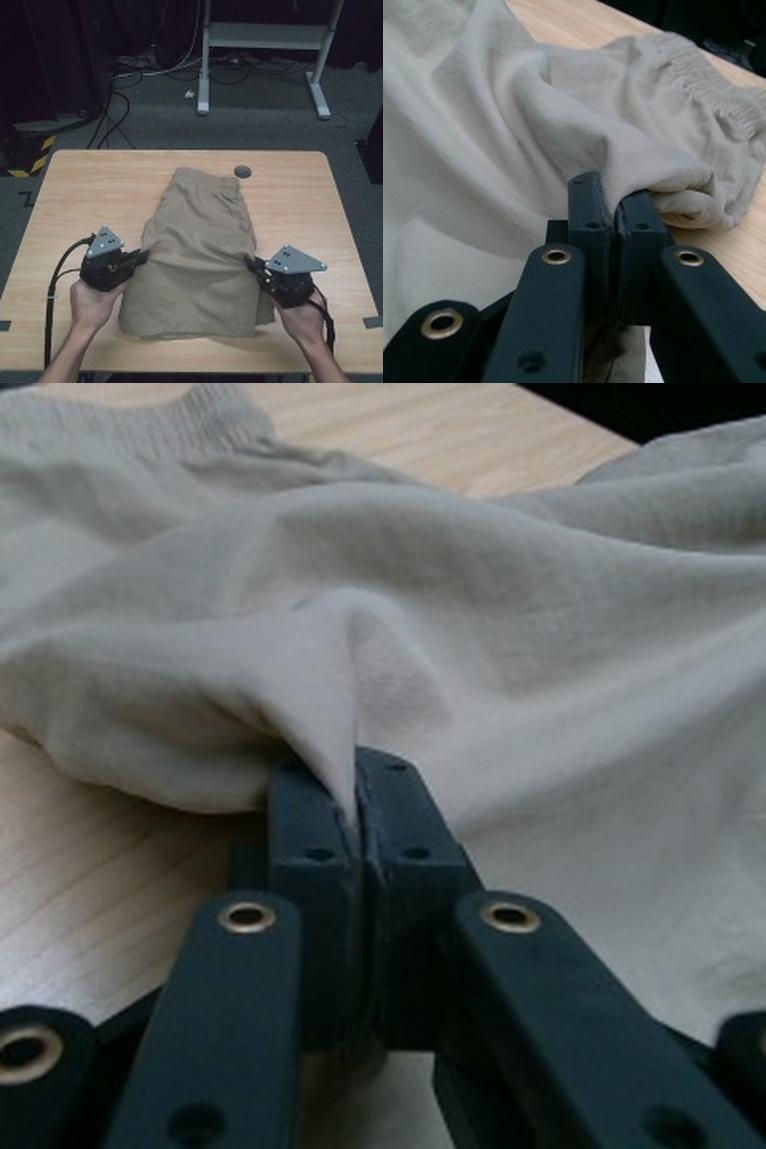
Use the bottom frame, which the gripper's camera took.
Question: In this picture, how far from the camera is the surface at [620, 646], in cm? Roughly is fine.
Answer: Roughly 17 centimetres from the viewpoint.

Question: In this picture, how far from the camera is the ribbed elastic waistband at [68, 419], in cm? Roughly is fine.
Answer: The camera is 31 centimetres from the ribbed elastic waistband at [68, 419].

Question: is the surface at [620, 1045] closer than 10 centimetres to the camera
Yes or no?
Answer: yes

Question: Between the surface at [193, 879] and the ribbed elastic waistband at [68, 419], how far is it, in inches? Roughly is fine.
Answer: Approximately 9 inches.

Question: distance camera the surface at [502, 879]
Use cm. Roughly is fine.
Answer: It's 14 centimetres away.

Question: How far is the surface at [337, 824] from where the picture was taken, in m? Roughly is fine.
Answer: Close to 0.09 metres.

